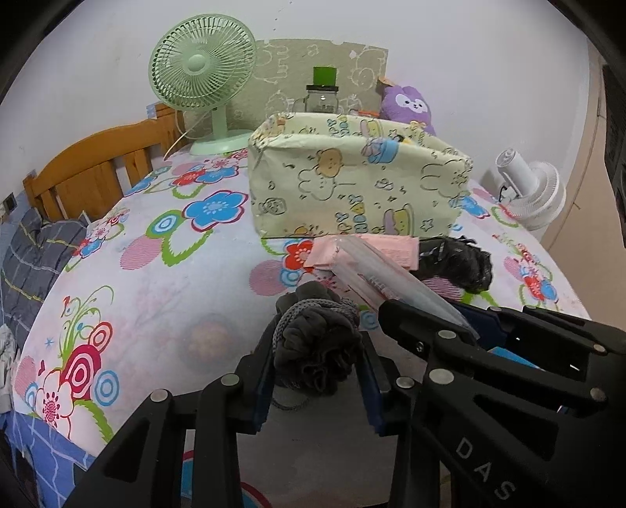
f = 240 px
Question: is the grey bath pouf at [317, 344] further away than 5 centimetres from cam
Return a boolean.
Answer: True

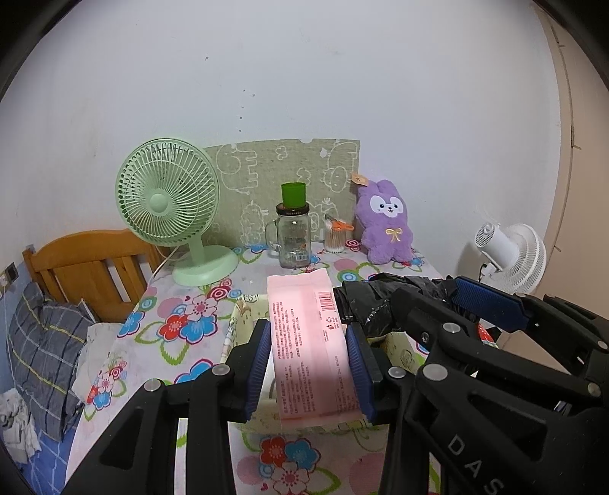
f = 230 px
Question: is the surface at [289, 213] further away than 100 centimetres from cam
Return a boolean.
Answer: False

